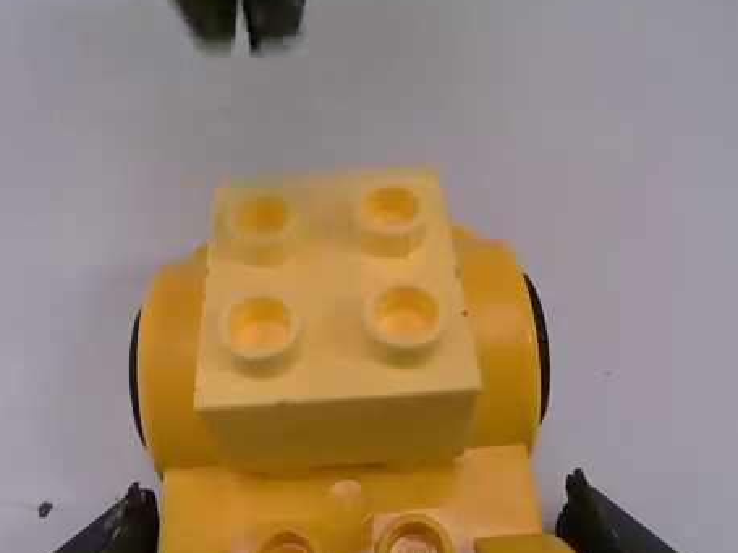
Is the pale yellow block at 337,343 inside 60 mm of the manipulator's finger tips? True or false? True
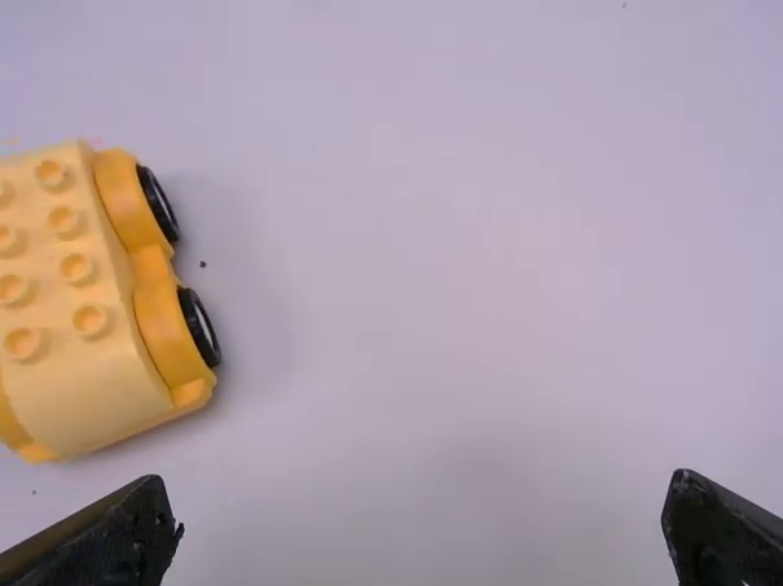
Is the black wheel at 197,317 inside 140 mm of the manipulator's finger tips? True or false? True
